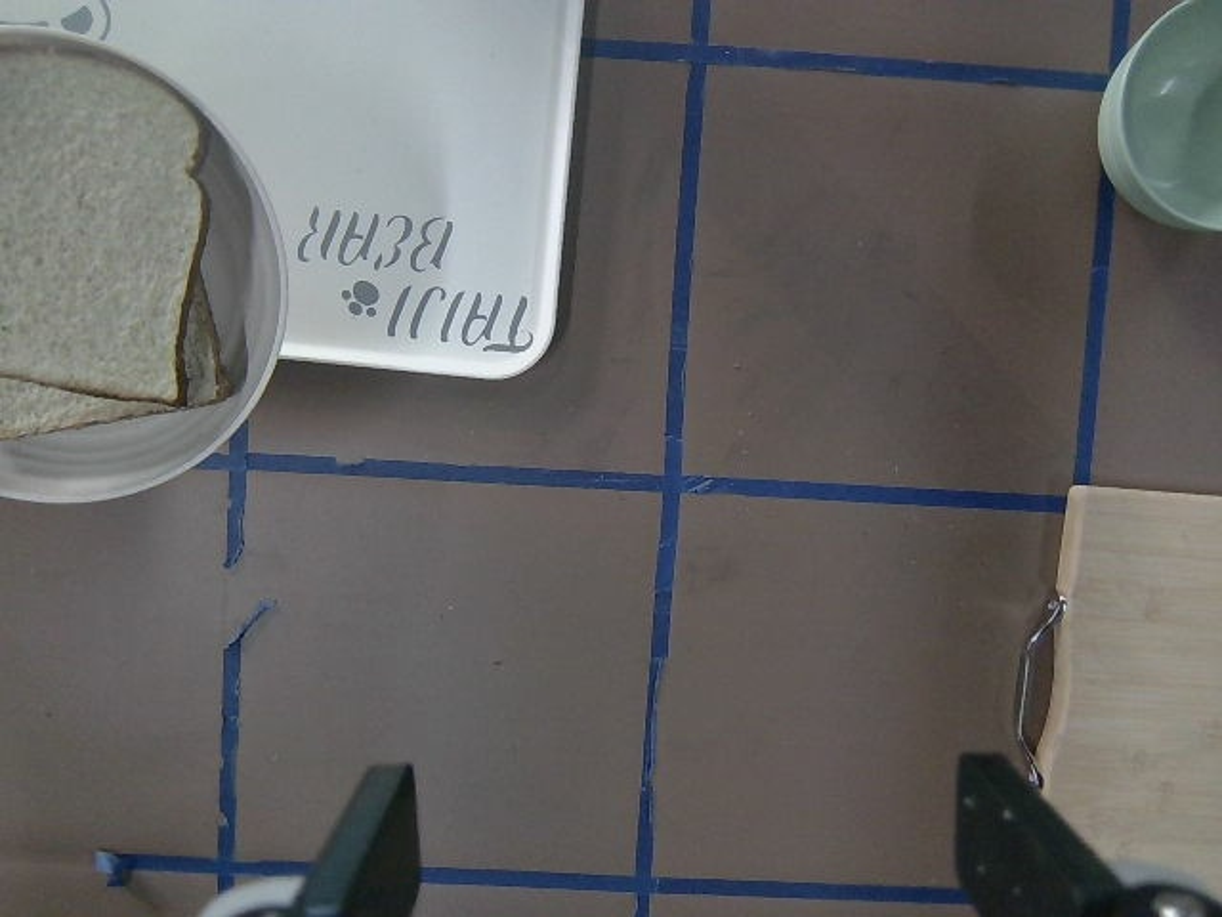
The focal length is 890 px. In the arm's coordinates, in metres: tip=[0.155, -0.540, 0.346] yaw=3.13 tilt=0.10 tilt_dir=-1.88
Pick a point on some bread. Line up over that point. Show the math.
Bread: pixel (104, 218)
Spot straight below the gripper: (621, 551)
Error right in the image ≈ -0.198 m
Error up in the image ≈ 0.152 m
Image right, in the arm's axes = (cos(yaw), sin(yaw)) = (cos(3.13), sin(3.13)) = (-1.000, 0.012)
Image up, in the arm's axes = (-sin(yaw), cos(yaw)) = (-0.012, -1.000)
Move = error right × image right + error up × image up = -0.198 × (-1.000, 0.012) + 0.152 × (-0.012, -1.000) = (0.196, -0.154) m
New position = tip + move = (0.155, -0.540) + (0.196, -0.154) = (0.351, -0.694) m
Distance to move = √(0.196² + (-0.154)²) = 0.249 m
Already lined up (within 0.02 m)? 0.249 ≥ 0.02, so no
